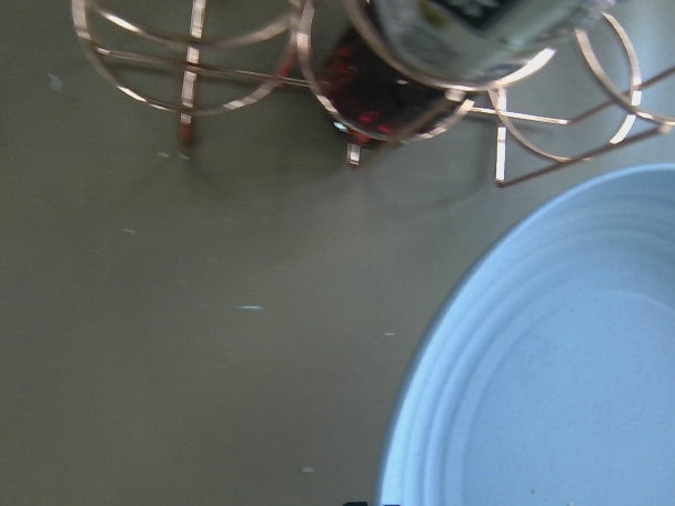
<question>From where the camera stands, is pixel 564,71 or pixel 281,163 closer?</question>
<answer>pixel 281,163</answer>
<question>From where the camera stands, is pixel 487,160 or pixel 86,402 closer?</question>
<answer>pixel 86,402</answer>
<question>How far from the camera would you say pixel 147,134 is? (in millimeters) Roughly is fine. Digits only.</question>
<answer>255</answer>
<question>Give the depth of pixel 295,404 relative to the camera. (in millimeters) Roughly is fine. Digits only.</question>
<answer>257</answer>
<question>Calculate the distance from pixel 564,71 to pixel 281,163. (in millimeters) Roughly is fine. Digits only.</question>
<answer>183</answer>
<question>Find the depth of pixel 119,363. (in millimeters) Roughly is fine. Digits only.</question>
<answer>241</answer>
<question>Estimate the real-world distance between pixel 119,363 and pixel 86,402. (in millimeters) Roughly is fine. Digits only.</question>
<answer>22</answer>
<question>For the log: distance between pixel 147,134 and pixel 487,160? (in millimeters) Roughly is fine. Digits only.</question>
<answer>184</answer>
